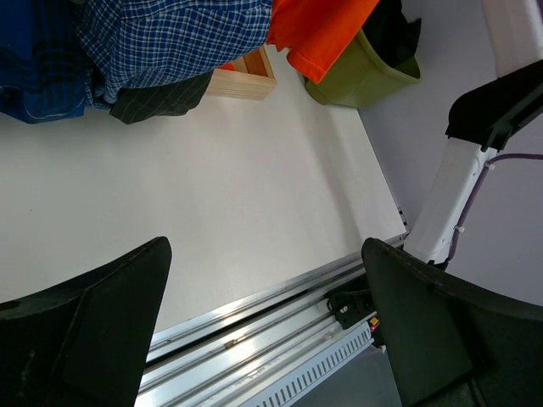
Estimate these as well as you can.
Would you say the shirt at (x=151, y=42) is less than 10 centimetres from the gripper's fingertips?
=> no
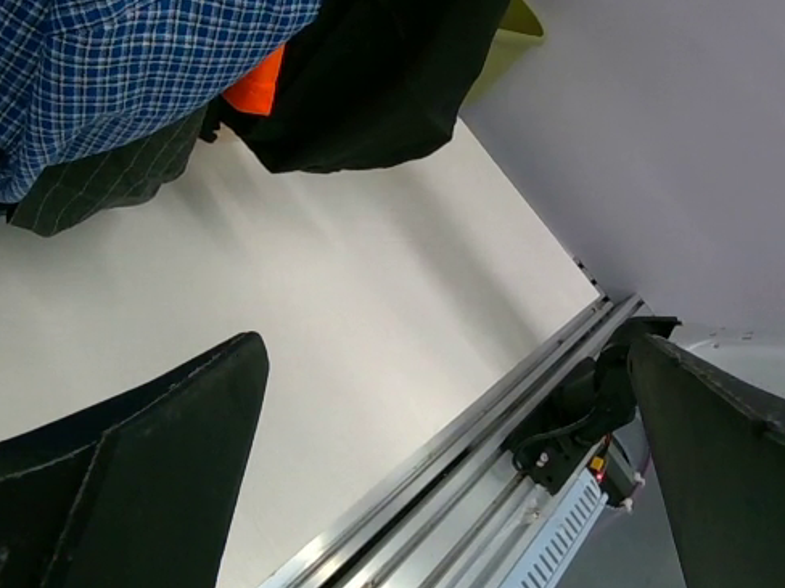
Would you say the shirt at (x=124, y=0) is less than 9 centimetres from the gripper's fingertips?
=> no
